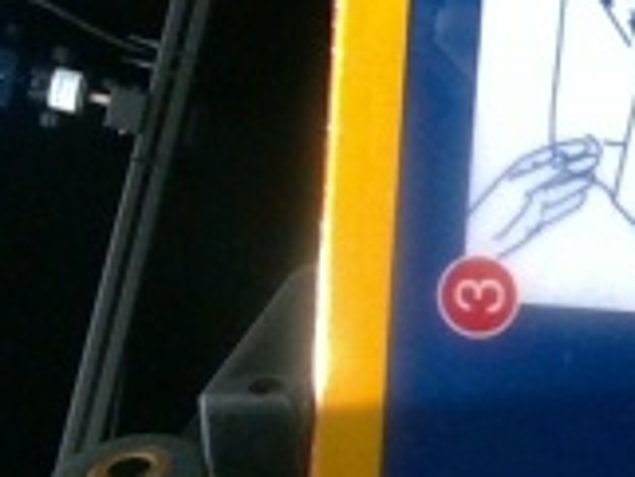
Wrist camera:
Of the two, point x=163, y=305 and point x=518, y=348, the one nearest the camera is point x=518, y=348.
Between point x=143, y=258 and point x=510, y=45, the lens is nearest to point x=510, y=45.
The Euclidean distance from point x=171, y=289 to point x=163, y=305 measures 2.0 centimeters.
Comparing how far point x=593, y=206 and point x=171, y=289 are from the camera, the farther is point x=171, y=289.
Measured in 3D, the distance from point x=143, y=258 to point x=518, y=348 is 95.1 centimeters.
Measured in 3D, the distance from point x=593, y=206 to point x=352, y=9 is 2.5 centimeters.
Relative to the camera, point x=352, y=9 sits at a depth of 7.1 centimeters.
